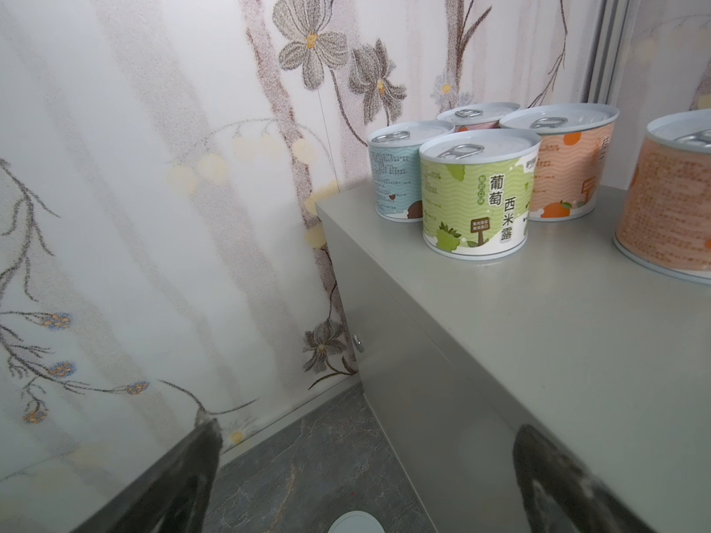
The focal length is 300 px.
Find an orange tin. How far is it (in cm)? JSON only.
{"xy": [699, 228], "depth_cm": 14.6}
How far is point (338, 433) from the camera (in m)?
0.48
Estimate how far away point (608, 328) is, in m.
0.14
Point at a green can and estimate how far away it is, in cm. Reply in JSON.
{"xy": [477, 165], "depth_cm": 16.9}
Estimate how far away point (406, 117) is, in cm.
47.1
